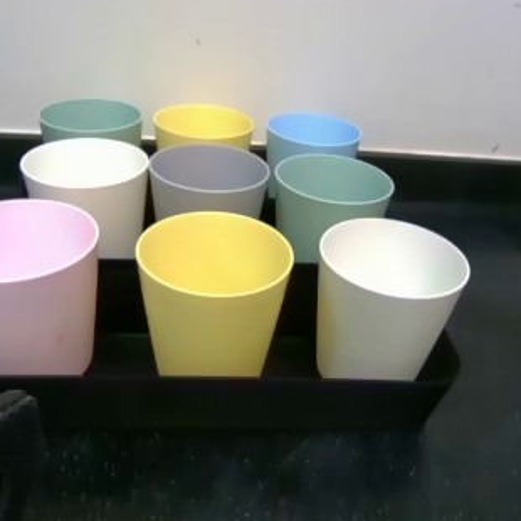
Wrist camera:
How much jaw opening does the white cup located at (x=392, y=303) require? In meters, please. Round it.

The white cup located at (x=392, y=303): about 0.07 meters.

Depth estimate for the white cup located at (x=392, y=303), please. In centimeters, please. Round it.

I'd estimate 26 centimeters.

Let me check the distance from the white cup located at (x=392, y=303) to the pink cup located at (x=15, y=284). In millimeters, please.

174 millimeters or so.

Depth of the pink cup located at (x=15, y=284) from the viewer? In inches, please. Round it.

Depth: 9 inches.

